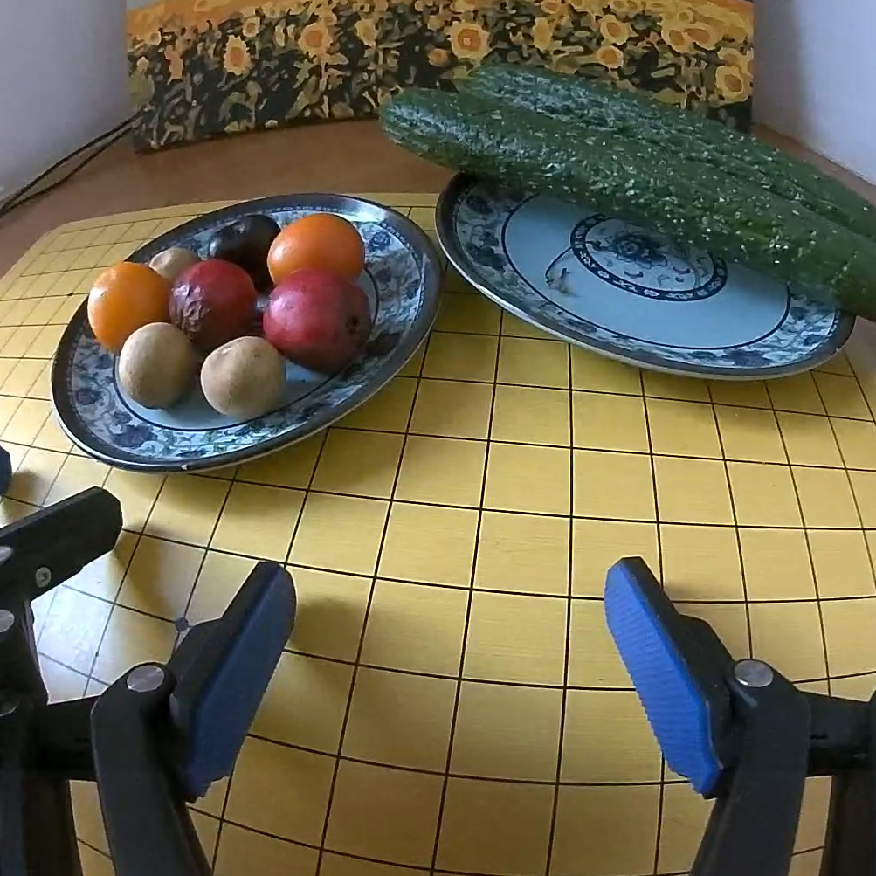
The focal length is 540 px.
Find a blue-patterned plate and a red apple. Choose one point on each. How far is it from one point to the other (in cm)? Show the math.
Blue-patterned plate: pixel (593, 280), depth ≈ 18.7 cm
Red apple: pixel (317, 320), depth ≈ 14.3 cm
Offset across the image ≈ 9.2 cm
Depth offset = 18.7 - 14.3 = 4.4 cm
Distance = √(offset across the image² + depth offset²) = √(9.2² + 4.4²) = 10.2 cm
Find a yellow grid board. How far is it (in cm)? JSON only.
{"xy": [448, 793], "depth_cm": 9.2}
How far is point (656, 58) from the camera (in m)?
0.29
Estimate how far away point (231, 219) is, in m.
0.21
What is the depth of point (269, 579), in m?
0.10
